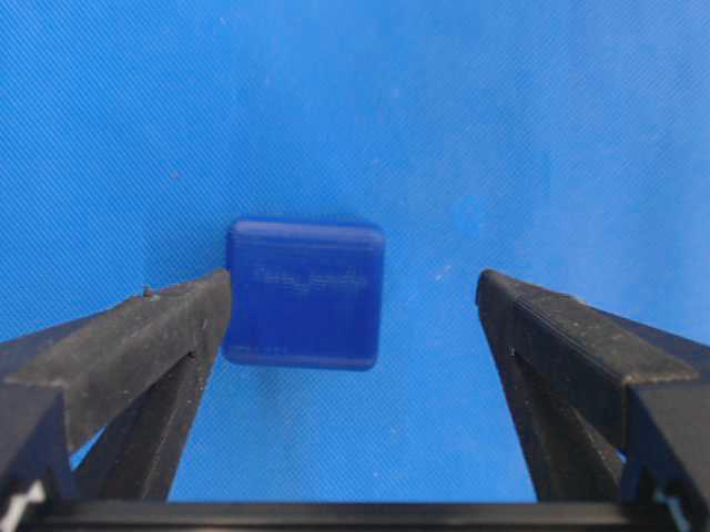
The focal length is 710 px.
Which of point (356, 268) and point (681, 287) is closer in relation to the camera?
point (356, 268)

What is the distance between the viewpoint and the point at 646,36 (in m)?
0.21

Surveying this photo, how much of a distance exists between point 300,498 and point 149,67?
0.445ft

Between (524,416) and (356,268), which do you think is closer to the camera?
(524,416)

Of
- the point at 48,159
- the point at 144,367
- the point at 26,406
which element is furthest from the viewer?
the point at 48,159

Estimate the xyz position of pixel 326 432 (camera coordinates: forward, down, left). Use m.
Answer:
(0.213, 0.052, 0.005)

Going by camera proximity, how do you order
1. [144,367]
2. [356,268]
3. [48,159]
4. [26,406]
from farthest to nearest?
[48,159] > [356,268] > [144,367] > [26,406]

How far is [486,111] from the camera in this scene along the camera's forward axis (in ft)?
0.69

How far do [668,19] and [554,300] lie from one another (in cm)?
12.5

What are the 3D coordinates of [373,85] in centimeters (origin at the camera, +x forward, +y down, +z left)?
(20.7, -5.2, -0.9)

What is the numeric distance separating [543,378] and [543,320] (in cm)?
1.6

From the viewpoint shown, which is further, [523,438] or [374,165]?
[374,165]

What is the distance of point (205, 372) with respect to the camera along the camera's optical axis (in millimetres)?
151

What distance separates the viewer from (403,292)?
8.30 inches

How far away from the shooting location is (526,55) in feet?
0.68

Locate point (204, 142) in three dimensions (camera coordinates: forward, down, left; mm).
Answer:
(206, -35, 40)

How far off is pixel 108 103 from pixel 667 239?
0.562 feet

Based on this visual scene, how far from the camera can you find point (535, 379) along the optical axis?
0.451 feet

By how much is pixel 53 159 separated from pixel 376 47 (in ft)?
0.33

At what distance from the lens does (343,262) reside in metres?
0.17

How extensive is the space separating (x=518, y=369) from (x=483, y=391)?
0.08 m

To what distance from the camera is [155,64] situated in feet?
0.67

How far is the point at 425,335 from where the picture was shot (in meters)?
0.21
